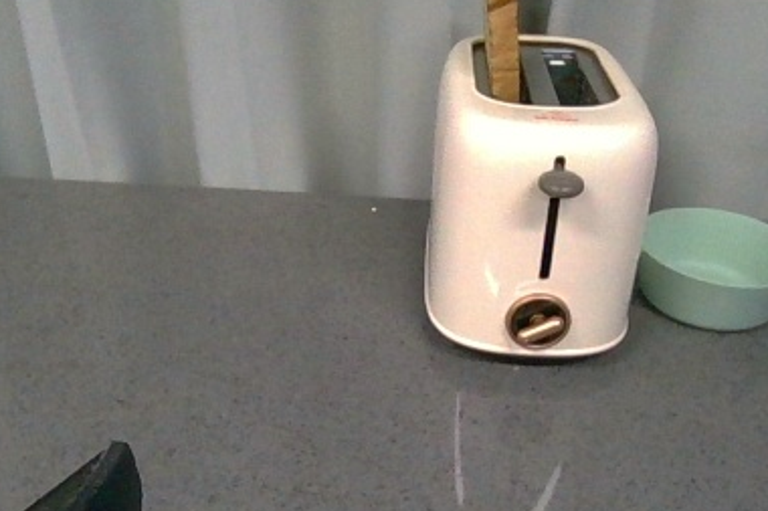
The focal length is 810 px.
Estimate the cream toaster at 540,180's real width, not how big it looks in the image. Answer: I'd say 12.6 cm.
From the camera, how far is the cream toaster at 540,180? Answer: Around 43.5 cm.
